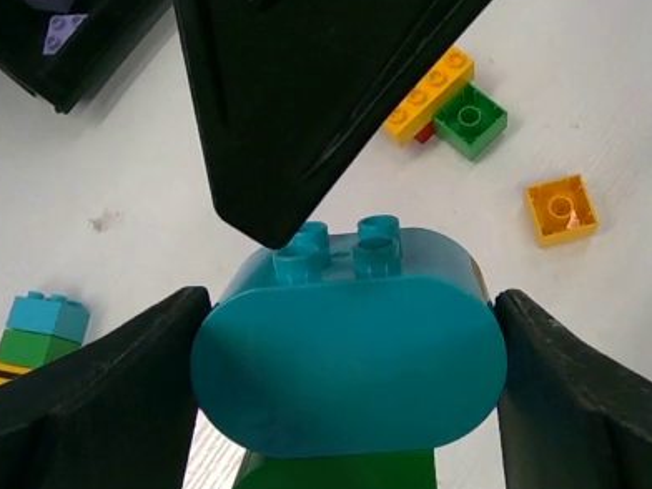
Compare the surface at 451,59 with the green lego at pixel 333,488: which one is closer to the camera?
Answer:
green lego at pixel 333,488
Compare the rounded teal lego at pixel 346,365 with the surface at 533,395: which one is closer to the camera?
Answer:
surface at 533,395
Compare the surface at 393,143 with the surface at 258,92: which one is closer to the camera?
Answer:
surface at 258,92
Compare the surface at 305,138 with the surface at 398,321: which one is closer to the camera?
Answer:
surface at 305,138
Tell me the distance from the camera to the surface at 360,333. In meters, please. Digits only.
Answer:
0.122
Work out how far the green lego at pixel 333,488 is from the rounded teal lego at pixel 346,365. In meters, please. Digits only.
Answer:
0.029
